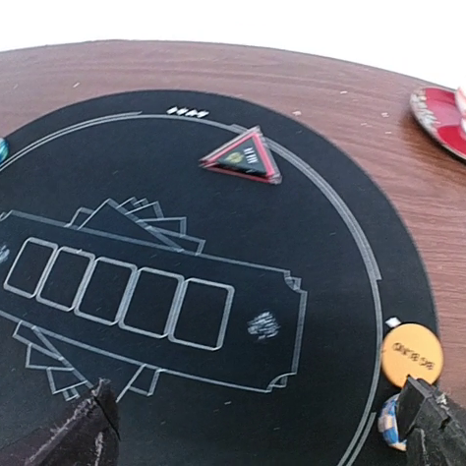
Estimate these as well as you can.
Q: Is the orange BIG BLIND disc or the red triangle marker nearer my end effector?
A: The orange BIG BLIND disc.
